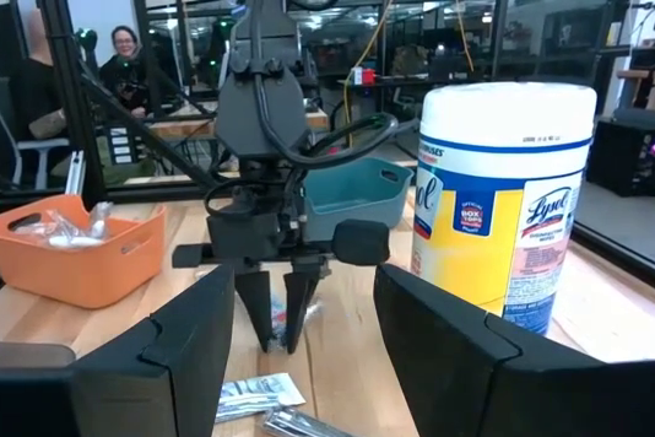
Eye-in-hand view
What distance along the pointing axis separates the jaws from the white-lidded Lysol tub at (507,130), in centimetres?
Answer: 14.1 centimetres
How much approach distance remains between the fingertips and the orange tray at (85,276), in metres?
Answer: 0.261 metres
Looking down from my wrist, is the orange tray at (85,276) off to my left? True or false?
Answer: True
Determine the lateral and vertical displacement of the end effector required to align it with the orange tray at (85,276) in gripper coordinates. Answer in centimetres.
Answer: Left 20.4 centimetres and down 13.7 centimetres
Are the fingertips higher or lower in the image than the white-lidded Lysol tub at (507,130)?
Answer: Lower
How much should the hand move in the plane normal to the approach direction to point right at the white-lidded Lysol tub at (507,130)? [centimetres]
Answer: Right 12.5 centimetres and up 2.5 centimetres
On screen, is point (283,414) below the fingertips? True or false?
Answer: True
